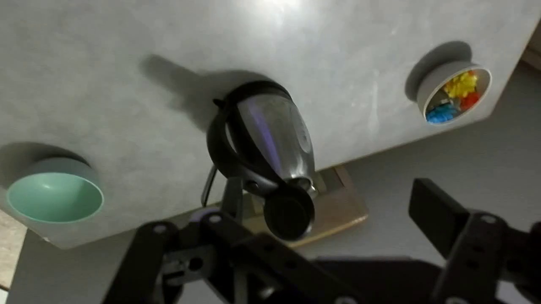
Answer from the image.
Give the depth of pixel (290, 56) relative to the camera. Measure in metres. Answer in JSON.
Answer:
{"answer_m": 0.572}
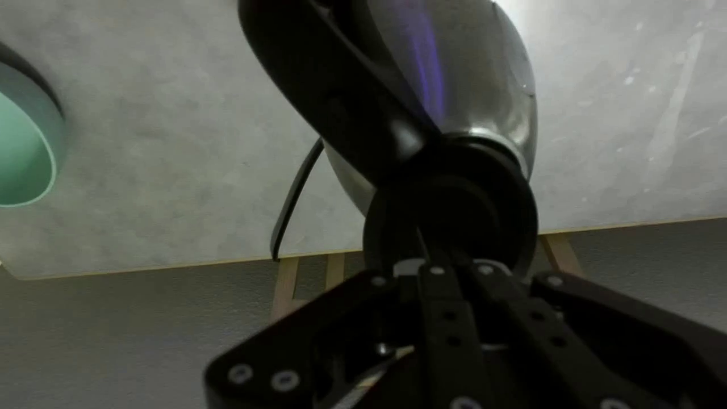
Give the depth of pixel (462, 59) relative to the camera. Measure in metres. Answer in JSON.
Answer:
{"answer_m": 0.235}
